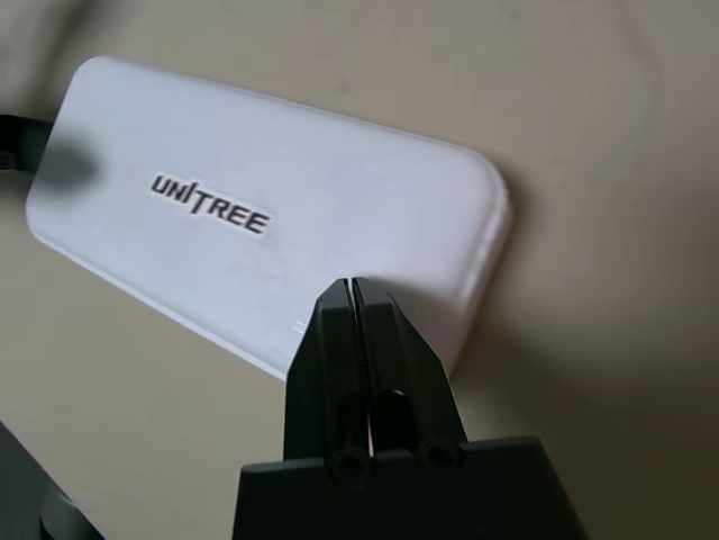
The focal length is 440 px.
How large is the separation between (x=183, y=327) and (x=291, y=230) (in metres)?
0.087

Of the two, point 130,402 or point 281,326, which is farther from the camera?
point 130,402

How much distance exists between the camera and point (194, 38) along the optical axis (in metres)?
0.242

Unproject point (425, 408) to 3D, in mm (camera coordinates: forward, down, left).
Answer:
(82, 26, -13)

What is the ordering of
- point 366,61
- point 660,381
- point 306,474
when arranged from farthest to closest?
1. point 366,61
2. point 660,381
3. point 306,474

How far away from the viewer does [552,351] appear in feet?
0.482

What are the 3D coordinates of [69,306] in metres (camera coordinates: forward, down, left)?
(0.252, 0.021, 0.164)

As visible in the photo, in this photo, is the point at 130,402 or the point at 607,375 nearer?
the point at 607,375

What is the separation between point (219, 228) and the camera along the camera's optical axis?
0.595ft

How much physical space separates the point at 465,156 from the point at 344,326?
8.3 cm

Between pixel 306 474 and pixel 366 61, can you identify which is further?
pixel 366 61

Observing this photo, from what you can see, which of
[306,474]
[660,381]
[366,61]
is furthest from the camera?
[366,61]

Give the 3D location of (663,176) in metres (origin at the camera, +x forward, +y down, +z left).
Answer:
(0.140, -0.030, -0.099)

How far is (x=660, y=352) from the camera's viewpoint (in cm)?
13.5

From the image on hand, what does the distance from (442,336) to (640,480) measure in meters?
0.073

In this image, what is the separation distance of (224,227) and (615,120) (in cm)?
14.9

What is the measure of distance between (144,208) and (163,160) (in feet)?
0.077

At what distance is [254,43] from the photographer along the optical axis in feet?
0.730

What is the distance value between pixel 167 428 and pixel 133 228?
0.096m

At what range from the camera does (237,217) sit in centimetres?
17.9

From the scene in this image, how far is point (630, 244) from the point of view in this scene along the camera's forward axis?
141 millimetres

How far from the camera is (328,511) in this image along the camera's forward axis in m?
0.060

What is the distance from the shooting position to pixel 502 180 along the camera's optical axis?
0.154 metres
